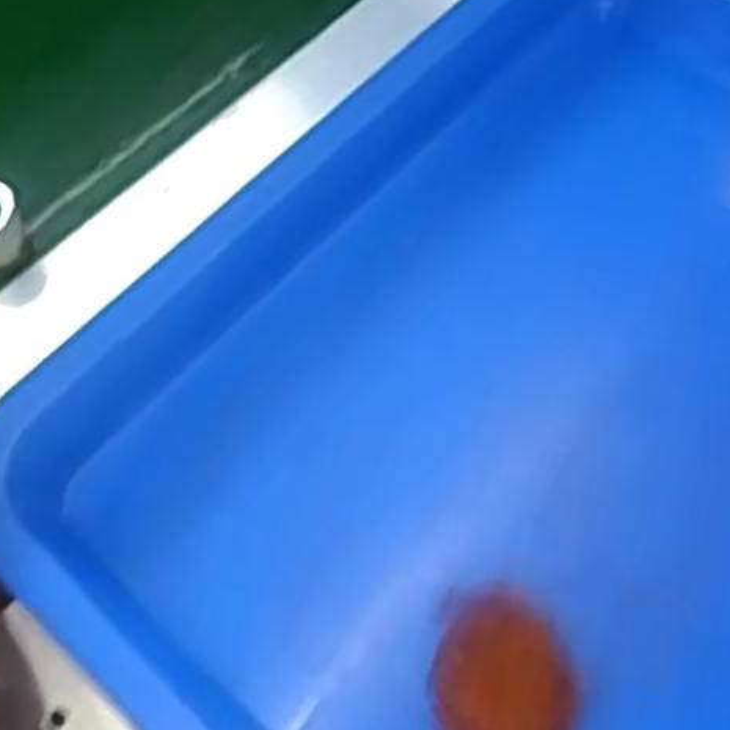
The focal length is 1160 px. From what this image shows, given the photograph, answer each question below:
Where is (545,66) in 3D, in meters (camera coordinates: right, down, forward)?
(0.068, -0.112, 0.422)

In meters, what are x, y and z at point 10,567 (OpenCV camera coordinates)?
(-0.098, 0.053, 0.342)

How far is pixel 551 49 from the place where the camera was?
0.423 meters

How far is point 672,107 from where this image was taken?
16.92 inches

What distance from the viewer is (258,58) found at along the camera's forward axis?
18.03 inches

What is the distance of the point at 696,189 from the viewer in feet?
1.402

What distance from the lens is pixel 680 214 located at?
0.427 m

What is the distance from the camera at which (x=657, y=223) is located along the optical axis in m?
0.428

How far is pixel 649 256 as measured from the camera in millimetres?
427

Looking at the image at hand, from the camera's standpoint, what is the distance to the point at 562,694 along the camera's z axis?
351mm

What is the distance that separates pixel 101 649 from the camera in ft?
1.108
